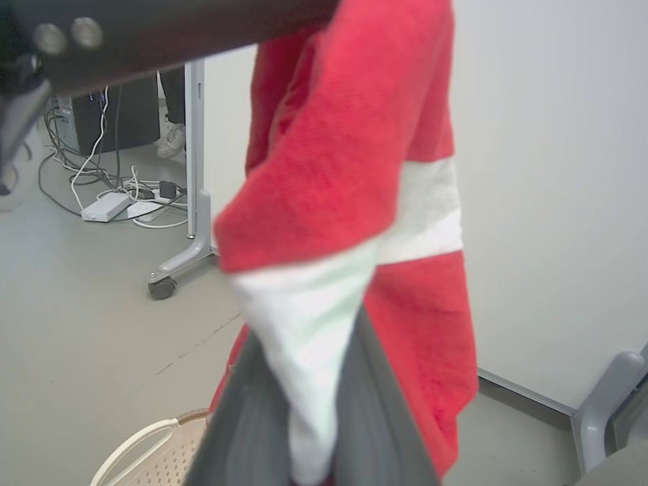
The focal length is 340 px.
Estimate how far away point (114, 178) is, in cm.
143.2
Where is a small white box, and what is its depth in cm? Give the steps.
Pixel: (100, 212)
Opposite edges: (87, 221), (126, 194)
Span in pixels = √((126 − 87)² + (221 − 194)²) = 47 px
Physical span ≈ 17.5 cm
Distance from the camera = focal length × physical span / span in pixels = 340 × 17.5 / 47 = 126.6 cm
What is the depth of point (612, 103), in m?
0.46
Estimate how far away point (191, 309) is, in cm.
83.9
